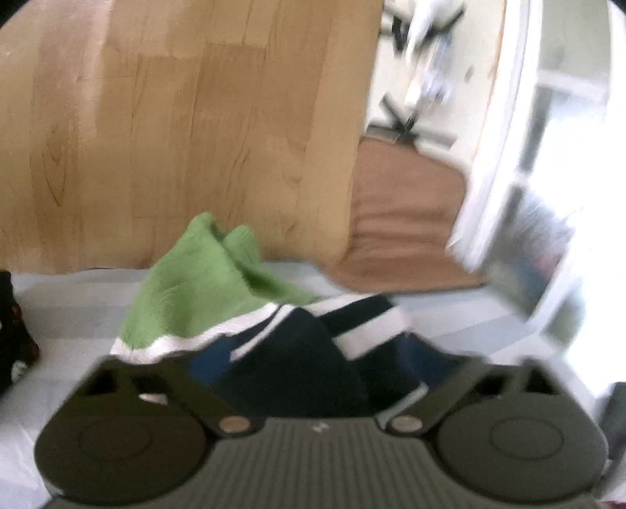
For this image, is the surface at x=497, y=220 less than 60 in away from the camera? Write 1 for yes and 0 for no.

1

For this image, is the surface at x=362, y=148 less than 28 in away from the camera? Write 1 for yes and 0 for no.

1

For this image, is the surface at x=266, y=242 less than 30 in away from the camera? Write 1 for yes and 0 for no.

1

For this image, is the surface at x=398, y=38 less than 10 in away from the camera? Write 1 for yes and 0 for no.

0

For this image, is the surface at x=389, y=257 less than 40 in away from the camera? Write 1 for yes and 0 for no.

1

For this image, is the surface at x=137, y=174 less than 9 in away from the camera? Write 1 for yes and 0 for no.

0

